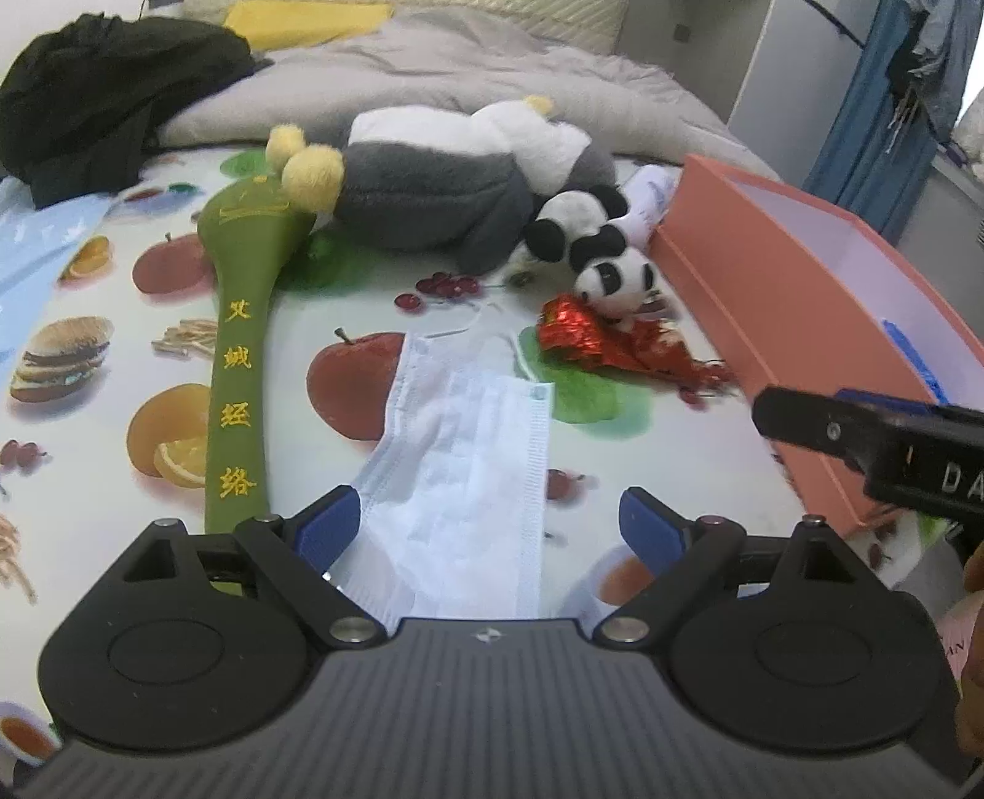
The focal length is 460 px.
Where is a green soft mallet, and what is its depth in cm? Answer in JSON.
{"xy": [237, 343], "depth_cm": 22.3}
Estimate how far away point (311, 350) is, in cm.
27.4
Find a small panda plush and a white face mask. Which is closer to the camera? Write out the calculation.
Small panda plush: pixel (608, 276), depth: about 30.5 cm
White face mask: pixel (467, 455), depth: about 23.5 cm
Compare the depths: 23.5 < 30.5
Closer to the camera: white face mask
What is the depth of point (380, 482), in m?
0.210
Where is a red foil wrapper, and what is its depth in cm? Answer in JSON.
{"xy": [590, 338], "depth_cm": 30.1}
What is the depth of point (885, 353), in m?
0.192
